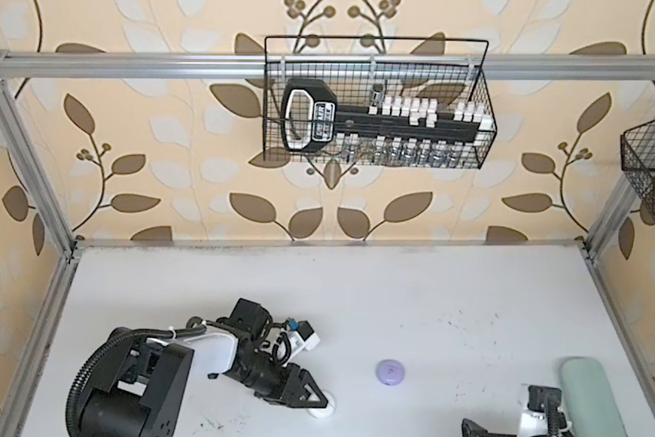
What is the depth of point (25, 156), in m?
1.062
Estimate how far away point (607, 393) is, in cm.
96.9
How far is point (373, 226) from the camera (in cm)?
123.0
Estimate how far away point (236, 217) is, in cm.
121.4
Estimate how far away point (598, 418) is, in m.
0.929
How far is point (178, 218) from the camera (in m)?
1.215
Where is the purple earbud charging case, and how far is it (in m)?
(390, 372), 1.000 m
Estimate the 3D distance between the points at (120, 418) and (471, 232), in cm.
92.6
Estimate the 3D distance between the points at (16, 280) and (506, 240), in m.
1.036
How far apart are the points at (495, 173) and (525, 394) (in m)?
0.578
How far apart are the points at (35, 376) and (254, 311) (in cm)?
47.7
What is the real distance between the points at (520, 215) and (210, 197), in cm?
66.9
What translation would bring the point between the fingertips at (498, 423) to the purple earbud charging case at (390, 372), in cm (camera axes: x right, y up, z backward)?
-11.8, 4.6, -20.9
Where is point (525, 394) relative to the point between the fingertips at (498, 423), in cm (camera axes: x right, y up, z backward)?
-0.1, 5.8, 9.7
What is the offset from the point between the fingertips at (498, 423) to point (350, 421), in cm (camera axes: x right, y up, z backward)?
-19.4, -3.3, -16.8
